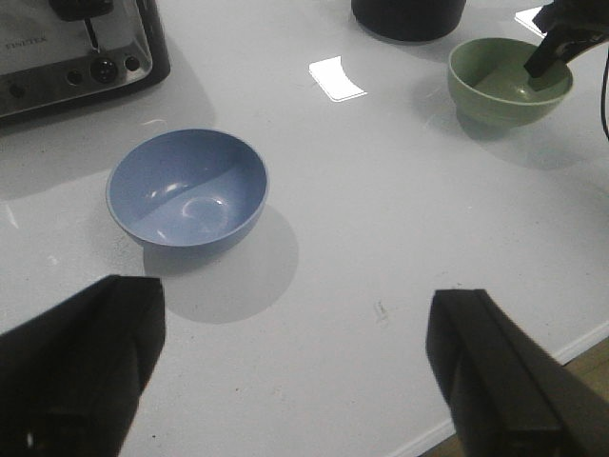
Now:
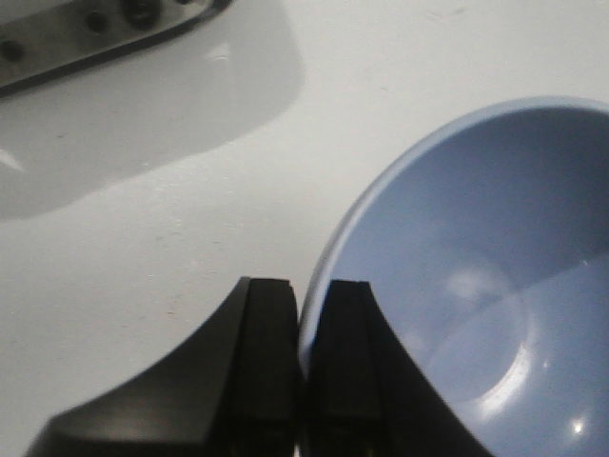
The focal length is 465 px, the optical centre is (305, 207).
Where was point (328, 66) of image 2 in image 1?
[231, 110]
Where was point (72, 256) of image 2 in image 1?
[38, 218]
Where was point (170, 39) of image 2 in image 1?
[125, 100]
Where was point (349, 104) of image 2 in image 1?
[245, 129]
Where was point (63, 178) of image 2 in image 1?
[38, 175]
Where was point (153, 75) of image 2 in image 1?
[111, 119]
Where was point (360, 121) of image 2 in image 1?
[252, 137]
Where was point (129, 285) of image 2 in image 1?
[79, 233]
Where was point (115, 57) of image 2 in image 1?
[85, 110]
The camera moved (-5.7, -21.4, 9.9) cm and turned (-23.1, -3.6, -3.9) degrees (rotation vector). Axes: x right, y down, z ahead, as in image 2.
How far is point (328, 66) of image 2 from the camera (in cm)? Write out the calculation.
Same point in image 1: (231, 110)
Lens distortion: small
With the camera's turn undone = (231, 110) rotated by (23.1, 3.6, 3.9) degrees = (265, -120)
Disparity in y = -120 - 66 = -186 px
Pixels from centre = -120 - 207 = -327 px
Depth = (focal length * move down - pixels from centre * move ahead) / disparity = (465 * (-21.4) - (-327) * 9.9) / (-186) = (-9951 - (-3237.3)) / (-186) = -6713.7 / (-186) = 36.1 cm
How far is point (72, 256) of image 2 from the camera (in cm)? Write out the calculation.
Same point in image 1: (38, 218)
Lens distortion: small
With the camera's turn undone = (38, 218) rotated by (23.1, 3.6, 3.9) degrees = (62, 6)
Disparity in y = 6 - 256 = -250 px
Pixels from centre = 6 - 207 = -201 px
Depth = (focal length * move down - pixels from centre * move ahead) / disparity = (465 * (-21.4) - (-201) * 9.9) / (-250) = (-9951 - (-1989.9)) / (-250) = -7961.1 / (-250) = 31.8 cm
